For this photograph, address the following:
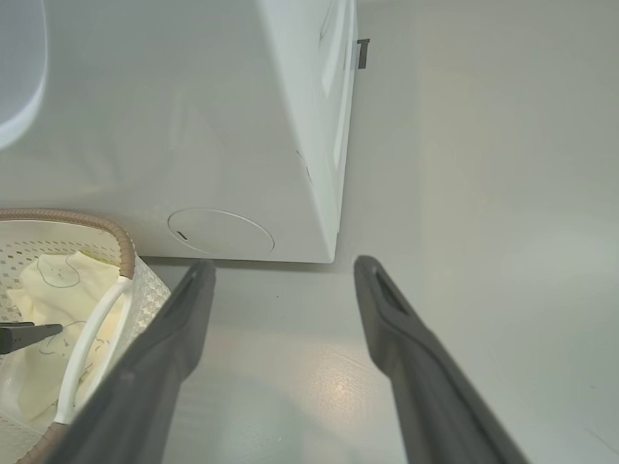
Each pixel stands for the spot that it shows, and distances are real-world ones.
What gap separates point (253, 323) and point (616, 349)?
35.6 centimetres

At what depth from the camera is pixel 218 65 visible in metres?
0.19

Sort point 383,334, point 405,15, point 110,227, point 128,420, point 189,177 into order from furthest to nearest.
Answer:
point 405,15 > point 110,227 > point 189,177 > point 383,334 > point 128,420

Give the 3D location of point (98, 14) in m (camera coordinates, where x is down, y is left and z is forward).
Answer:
(-0.110, 0.106, 0.175)

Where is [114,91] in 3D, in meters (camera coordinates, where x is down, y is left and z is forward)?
(-0.088, 0.121, 0.215)

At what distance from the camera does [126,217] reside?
1.159ft

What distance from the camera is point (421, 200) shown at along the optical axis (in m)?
0.46

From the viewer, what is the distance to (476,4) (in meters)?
0.67

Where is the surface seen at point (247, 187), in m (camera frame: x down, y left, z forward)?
(-0.037, 0.050, 0.287)

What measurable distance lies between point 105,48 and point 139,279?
0.631 feet

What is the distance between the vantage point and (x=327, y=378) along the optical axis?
0.36 m

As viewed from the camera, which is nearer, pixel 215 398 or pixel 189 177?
pixel 189 177

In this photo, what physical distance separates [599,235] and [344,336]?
0.29 metres

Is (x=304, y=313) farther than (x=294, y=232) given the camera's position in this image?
Yes

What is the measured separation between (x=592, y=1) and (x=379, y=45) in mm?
352

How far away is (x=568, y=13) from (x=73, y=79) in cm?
74.2

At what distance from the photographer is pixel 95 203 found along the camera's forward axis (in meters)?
0.33

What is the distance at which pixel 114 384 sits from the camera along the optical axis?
0.06 m

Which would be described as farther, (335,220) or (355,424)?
(335,220)

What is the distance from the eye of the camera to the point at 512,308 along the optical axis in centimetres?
36.5

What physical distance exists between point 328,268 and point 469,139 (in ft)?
0.88

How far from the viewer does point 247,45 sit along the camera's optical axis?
184mm

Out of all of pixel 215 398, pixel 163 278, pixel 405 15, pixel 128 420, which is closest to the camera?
pixel 128 420
